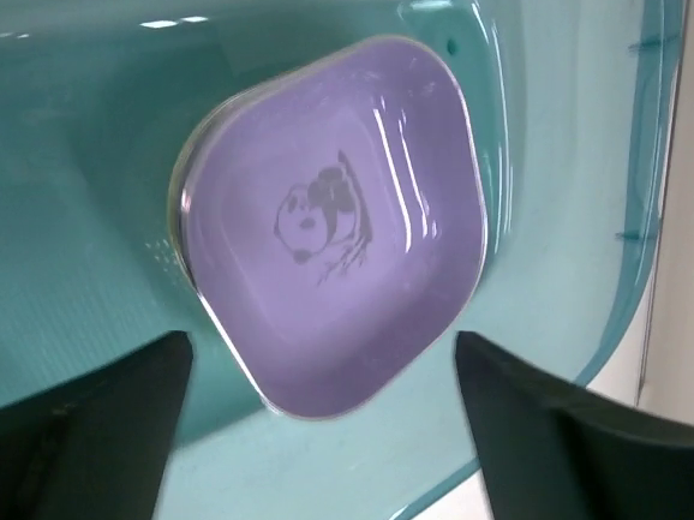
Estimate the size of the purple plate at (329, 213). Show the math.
Real size ≈ 13.8 cm
Edge pixels: (280, 78), (402, 368)
Size in pixels = sqrt((402 - 280)^2 + (368 - 78)^2) = 315 px
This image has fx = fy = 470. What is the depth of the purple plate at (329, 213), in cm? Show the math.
Depth = focal length * real size / size in pixels = 470 * 13.8 / 315 = 20.6 cm
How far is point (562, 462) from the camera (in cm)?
7.9
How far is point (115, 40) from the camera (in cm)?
17.4
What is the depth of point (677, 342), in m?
0.48
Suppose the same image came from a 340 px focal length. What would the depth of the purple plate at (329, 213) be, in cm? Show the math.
Depth = focal length * real size / size in pixels = 340 * 13.8 / 315 = 14.9 cm
